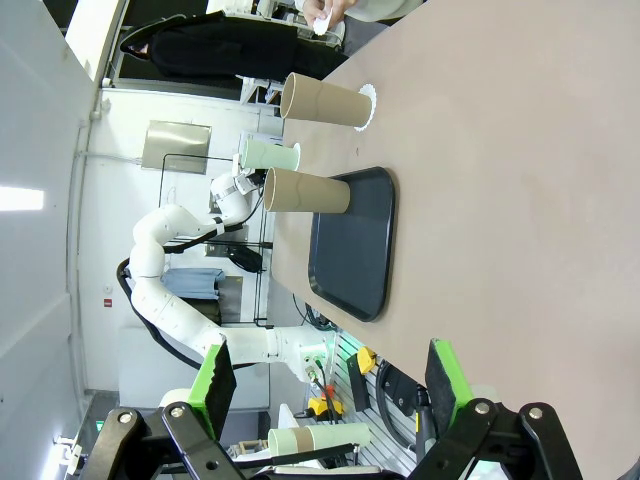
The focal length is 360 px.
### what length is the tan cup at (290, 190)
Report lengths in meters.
close to 0.166 m

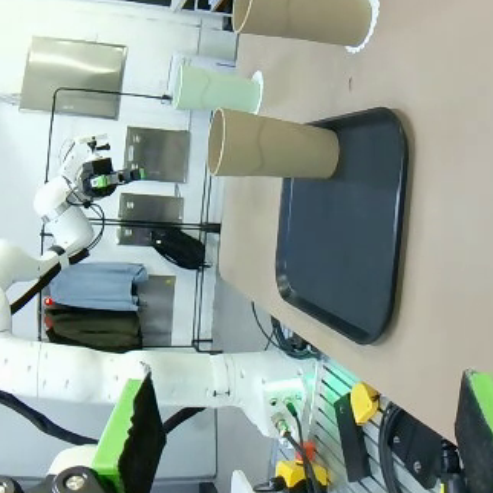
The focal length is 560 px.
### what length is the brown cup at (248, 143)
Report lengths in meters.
close to 0.167 m

